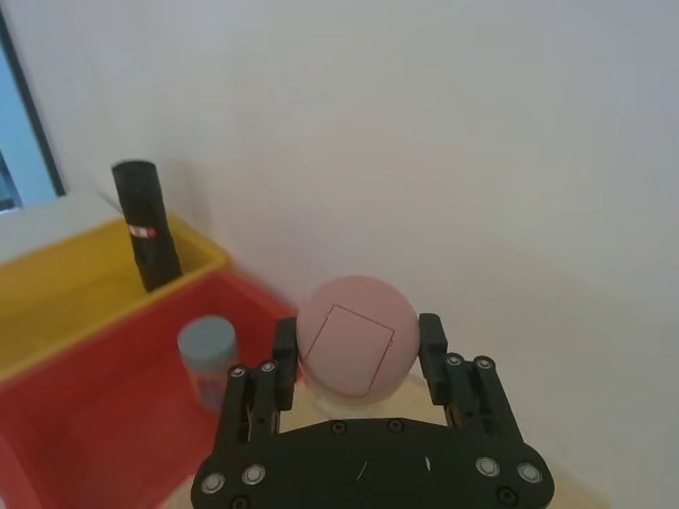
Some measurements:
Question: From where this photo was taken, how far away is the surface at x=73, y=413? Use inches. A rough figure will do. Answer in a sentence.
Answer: The z-distance from the camera to the surface at x=73, y=413 is 15in.

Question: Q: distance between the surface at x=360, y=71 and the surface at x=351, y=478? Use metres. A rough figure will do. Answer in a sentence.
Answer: From the surface at x=360, y=71 to the surface at x=351, y=478 it is 0.24m.

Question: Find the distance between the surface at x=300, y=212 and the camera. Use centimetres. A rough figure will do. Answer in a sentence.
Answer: From the lens, the surface at x=300, y=212 is about 37cm away.

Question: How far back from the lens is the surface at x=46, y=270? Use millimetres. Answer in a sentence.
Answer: The surface at x=46, y=270 is at a depth of 490mm.

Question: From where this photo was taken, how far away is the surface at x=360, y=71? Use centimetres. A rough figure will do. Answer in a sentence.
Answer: In camera coordinates, the surface at x=360, y=71 has a depth of 27cm.

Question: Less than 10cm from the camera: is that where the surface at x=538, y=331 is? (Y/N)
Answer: N.

